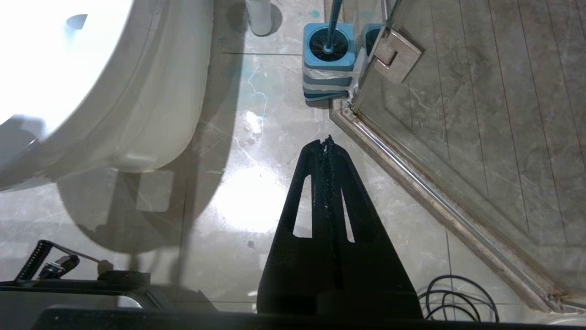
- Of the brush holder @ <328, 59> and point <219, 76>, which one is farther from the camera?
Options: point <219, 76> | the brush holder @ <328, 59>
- point <219, 76>
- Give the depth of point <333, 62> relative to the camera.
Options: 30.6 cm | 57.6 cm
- 57.6 cm
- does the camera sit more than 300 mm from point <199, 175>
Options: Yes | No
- Yes
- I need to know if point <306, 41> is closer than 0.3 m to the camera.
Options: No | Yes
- No
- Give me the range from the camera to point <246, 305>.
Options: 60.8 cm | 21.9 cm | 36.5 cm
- 60.8 cm
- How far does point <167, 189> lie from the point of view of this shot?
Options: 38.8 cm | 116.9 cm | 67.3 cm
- 67.3 cm
